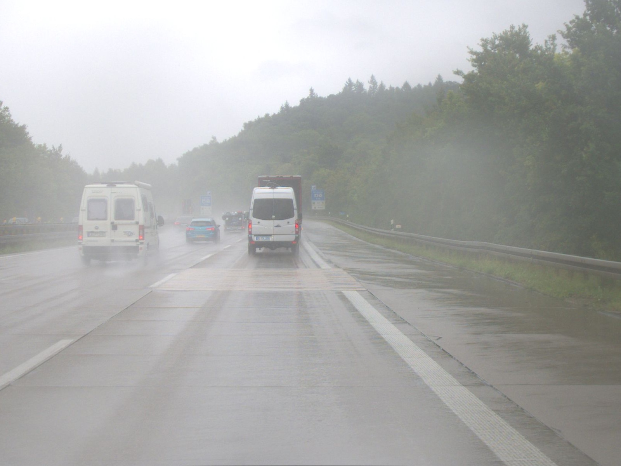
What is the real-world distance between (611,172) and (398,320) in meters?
23.4

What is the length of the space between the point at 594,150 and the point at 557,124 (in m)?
1.56

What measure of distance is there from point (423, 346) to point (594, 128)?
1065 inches

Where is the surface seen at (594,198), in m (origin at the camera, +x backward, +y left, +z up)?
(-42.70, -9.08, 1.10)

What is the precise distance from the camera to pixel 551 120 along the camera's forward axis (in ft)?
141

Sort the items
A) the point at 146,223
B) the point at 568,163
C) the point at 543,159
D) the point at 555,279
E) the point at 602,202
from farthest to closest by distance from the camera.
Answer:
the point at 543,159
the point at 568,163
the point at 602,202
the point at 146,223
the point at 555,279

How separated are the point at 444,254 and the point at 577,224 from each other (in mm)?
4757

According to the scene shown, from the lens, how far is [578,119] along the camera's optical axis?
4299 cm

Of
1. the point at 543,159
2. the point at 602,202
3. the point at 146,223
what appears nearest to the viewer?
the point at 146,223

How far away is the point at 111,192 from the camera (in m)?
37.7

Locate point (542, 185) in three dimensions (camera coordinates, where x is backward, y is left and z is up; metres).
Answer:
(-48.92, -8.51, 1.72)

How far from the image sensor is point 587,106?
142 feet

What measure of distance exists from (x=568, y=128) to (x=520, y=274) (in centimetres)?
1411

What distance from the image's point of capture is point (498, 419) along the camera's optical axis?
9.94m

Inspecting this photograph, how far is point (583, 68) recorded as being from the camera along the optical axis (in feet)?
142

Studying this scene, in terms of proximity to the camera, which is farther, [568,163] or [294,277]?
[294,277]

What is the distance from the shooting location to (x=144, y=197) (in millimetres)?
37688

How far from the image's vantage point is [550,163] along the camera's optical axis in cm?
4512

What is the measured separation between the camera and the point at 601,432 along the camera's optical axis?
30.6 ft

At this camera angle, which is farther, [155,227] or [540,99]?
[540,99]

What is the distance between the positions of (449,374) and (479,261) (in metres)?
24.1

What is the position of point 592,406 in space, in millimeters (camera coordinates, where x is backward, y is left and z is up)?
(-10500, -2216, -1352)

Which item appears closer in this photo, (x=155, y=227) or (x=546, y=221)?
(x=155, y=227)
